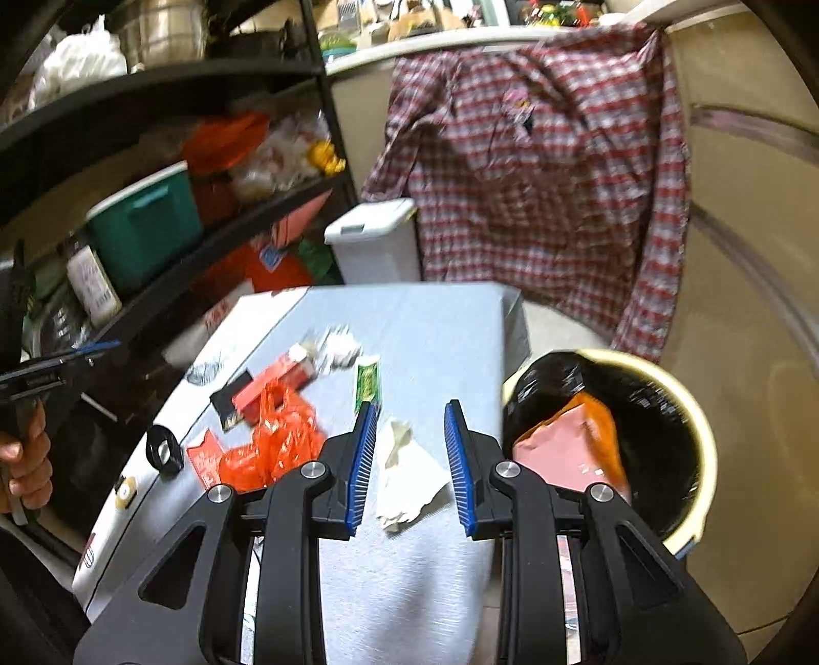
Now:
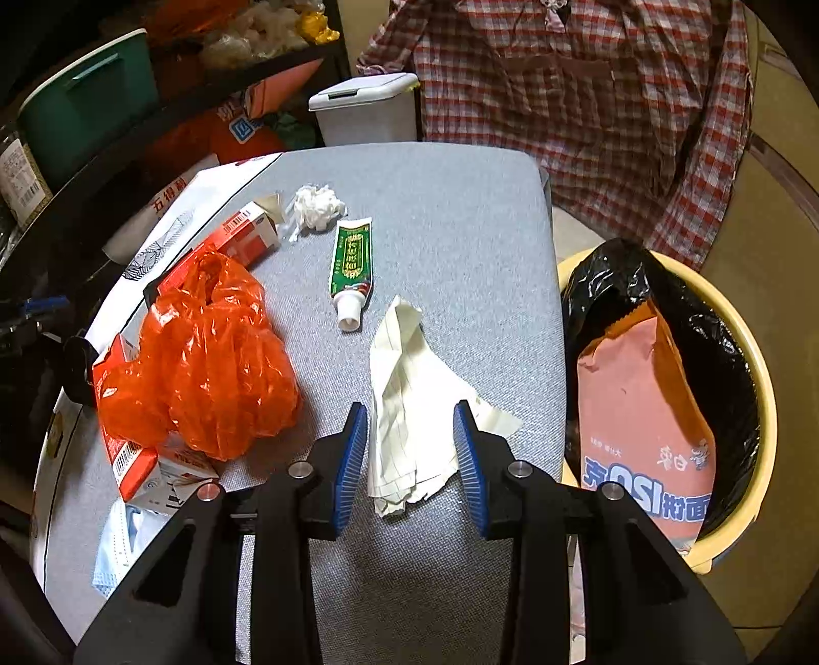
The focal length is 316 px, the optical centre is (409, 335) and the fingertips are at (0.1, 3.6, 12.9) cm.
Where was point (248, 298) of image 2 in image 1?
[305, 415]
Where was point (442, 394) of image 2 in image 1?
[421, 467]
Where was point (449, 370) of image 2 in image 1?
[427, 454]
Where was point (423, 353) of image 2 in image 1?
[410, 444]
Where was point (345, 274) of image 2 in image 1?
[363, 398]
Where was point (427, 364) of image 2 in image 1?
[412, 451]
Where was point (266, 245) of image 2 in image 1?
[307, 376]
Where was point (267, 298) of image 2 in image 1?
[313, 413]
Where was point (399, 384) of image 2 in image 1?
[394, 462]
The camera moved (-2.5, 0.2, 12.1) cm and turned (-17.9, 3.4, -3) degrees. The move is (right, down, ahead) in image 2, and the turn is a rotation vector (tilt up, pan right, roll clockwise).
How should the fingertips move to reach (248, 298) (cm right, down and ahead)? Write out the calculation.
In image 1: (305, 415)
Lens distortion: too large to triangulate
Depth by eye: about 15.7 cm
Right of the camera: about -8.9 cm
Down from the camera: about -2.0 cm
From the fingertips = (right, down, depth) - fingertips = (-8.9, -2.0, 15.7) - (0.1, 3.6, 12.9) = (-9.0, -5.6, 2.8) cm
Is that point where the fingertips would close? no
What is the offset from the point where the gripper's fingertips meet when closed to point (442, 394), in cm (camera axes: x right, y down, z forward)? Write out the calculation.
In image 1: (421, 467)
Lens distortion: small
With the camera's turn undone = (421, 467) rotated by (17.9, -3.4, 3) degrees = (398, 361)
Parallax in x = 398 - 442 = -44 px
Pixels from centre = 398 - 409 = -11 px
Depth = (focal length * move right - pixels from centre * move ahead) / parallax = (316 * (-2.5) - (-11) * 12.1) / (-44) = (-790 - (-133.1)) / (-44) = -656.9 / (-44) = 14.9 cm
Right of the camera = (x - centre x) * depth / focal length = (442 - 409) * 14.9 / 316 = 1.6 cm
Down from the camera = (y - centre y) * depth / focal length = (394 - 335) * 14.9 / 316 = 2.8 cm
From the fingertips = (right, down, depth) - fingertips = (1.6, 2.8, 14.9) - (0.1, 3.6, 12.9) = (1.5, -0.8, 2.0) cm
Is that point where the fingertips would close? no
